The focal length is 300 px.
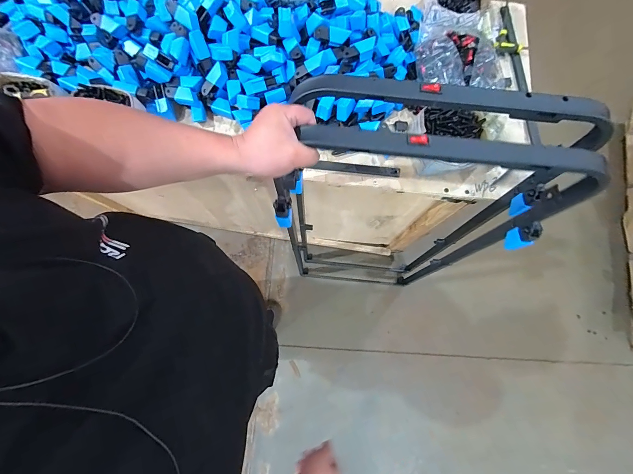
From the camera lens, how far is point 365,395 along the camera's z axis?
1420 millimetres

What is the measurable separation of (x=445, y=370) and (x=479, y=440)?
1.137ft

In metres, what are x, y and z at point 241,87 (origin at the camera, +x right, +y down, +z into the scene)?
(-0.179, -0.355, 0.713)

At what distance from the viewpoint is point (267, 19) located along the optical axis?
29.90 inches

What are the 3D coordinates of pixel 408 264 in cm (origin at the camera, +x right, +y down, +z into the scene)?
(43.3, 12.9, 141.4)

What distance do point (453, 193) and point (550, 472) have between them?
5.391 feet

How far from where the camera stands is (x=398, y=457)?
139.0 centimetres

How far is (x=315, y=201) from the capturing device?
3.022 feet

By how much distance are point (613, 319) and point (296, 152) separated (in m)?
2.095

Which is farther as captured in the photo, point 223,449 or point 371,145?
point 371,145

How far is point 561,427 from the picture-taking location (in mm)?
1448

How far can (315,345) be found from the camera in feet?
4.522

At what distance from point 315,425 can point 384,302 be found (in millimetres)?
660

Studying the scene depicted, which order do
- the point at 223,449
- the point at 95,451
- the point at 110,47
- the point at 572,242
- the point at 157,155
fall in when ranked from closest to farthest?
the point at 95,451, the point at 223,449, the point at 157,155, the point at 110,47, the point at 572,242

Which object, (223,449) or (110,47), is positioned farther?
(110,47)

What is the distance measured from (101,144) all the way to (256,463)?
144.8 centimetres

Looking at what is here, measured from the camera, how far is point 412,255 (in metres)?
1.375

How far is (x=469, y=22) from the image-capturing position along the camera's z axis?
2.573 ft

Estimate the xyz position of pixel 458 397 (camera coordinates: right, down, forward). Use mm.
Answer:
(668, 755, 1409)

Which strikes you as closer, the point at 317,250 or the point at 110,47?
the point at 110,47

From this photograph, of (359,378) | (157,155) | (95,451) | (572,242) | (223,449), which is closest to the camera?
(95,451)

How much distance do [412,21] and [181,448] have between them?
1009 millimetres

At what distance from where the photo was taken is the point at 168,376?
23.5 centimetres
